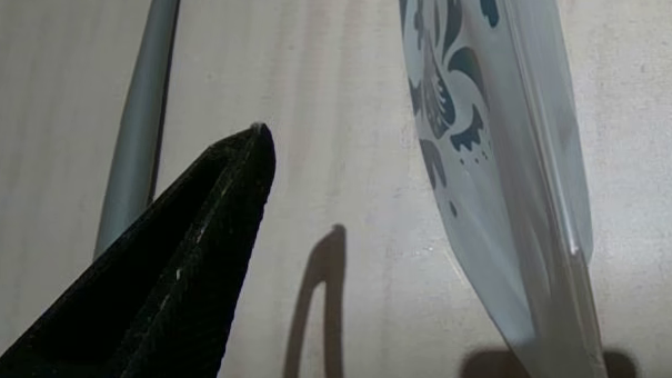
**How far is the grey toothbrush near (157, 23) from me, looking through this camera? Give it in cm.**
21.5 centimetres

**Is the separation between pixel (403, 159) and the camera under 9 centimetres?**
No

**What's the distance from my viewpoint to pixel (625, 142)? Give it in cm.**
17.8 centimetres

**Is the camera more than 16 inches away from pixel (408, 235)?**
No

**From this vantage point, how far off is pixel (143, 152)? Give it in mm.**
206 millimetres

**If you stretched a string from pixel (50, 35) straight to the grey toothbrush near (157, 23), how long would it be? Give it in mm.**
34 millimetres

